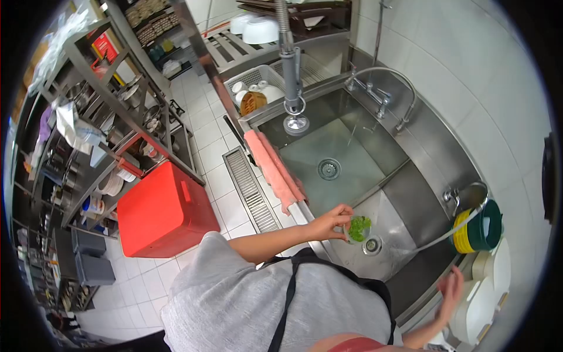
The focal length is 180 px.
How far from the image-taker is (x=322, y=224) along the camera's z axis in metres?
0.399

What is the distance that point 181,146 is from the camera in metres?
1.499

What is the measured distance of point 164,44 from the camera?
202.7cm

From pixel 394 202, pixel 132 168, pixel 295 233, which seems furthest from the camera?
pixel 132 168

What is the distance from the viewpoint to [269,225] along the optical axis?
4.482ft

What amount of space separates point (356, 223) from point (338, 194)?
1.359ft

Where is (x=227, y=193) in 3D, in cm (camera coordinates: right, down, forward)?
(-45.9, 12.5, 149.9)

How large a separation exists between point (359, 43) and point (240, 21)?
56.1cm

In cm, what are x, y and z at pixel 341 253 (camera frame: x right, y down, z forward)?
(30.6, 37.5, 81.8)

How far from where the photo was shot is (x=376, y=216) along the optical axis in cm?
86.2

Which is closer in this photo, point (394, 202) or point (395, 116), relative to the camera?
point (395, 116)

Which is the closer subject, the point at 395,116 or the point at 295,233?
the point at 295,233

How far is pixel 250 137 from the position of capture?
66.0cm

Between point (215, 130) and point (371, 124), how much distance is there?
1.580m

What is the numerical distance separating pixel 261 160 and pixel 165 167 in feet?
2.717

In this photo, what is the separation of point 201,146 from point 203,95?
104.3 cm

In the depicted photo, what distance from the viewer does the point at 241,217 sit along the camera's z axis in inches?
55.68

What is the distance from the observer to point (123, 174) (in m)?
0.999

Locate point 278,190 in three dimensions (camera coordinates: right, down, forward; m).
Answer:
(-0.009, 0.037, 0.555)

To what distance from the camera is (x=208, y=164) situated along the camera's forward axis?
165.4cm

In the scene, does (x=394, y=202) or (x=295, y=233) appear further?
(x=394, y=202)

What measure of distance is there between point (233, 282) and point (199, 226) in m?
0.952

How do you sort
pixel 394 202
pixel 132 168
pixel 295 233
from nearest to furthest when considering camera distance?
1. pixel 295 233
2. pixel 394 202
3. pixel 132 168
